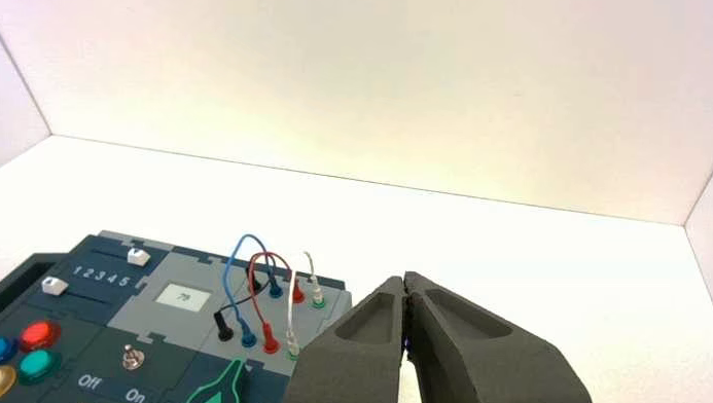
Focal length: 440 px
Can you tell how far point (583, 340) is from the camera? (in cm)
47.1
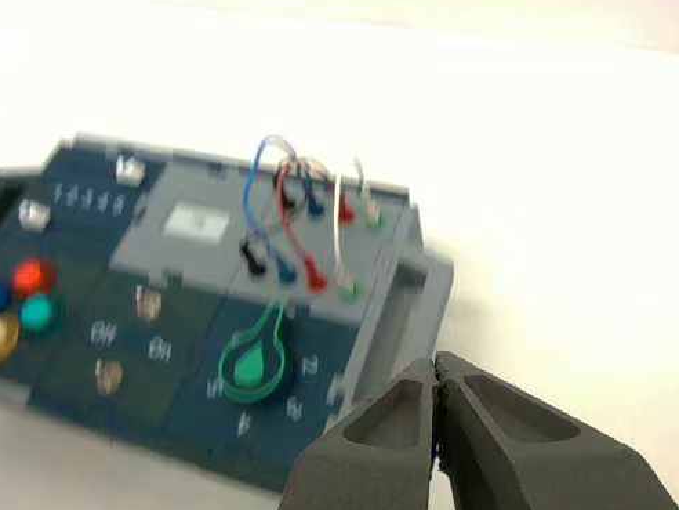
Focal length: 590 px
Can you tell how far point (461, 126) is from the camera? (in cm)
55.9
